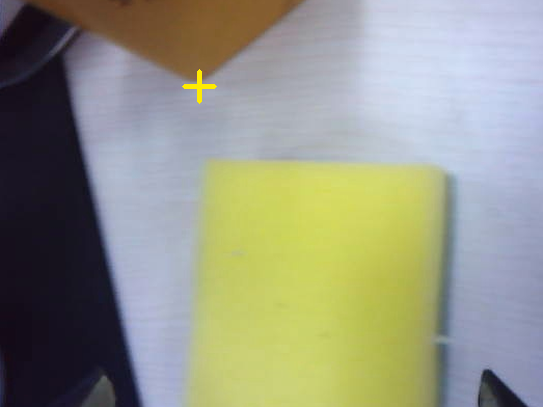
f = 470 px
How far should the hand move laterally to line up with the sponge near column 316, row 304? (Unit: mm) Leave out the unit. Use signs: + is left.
-3
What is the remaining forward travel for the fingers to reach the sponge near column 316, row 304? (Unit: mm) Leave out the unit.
26
